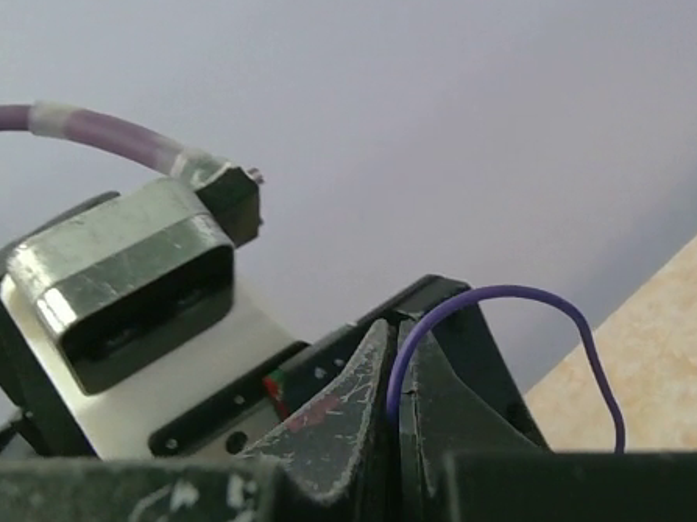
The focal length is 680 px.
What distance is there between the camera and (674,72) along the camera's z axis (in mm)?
702

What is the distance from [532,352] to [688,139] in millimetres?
301

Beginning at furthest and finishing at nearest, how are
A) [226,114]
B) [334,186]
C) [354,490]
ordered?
[334,186]
[226,114]
[354,490]

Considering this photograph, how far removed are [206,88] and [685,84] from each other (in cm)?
51.0

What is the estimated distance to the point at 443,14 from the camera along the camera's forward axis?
2.095 feet

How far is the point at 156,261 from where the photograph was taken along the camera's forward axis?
150 mm

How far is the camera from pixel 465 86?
25.89 inches

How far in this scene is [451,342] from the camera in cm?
18.6

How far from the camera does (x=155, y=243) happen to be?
0.497 feet

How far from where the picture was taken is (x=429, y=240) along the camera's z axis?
684mm

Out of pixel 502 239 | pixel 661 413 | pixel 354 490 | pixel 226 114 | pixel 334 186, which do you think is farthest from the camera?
pixel 502 239

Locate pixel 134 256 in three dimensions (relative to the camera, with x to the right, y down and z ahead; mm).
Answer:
(-45, -1, 149)

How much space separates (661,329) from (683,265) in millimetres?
91

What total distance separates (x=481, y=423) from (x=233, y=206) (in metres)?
0.10

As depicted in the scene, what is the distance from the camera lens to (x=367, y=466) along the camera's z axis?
2.87 inches

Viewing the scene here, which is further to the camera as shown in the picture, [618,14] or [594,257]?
[594,257]

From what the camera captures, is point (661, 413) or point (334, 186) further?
point (334, 186)

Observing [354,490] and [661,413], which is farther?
[661,413]

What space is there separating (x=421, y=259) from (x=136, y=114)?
29.9cm

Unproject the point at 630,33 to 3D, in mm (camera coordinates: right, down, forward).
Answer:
(301, -243, 682)

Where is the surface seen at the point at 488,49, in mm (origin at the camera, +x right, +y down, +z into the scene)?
(140, -212, 655)

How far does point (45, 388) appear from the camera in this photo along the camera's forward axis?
0.806ft

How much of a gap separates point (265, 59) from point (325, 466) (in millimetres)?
583
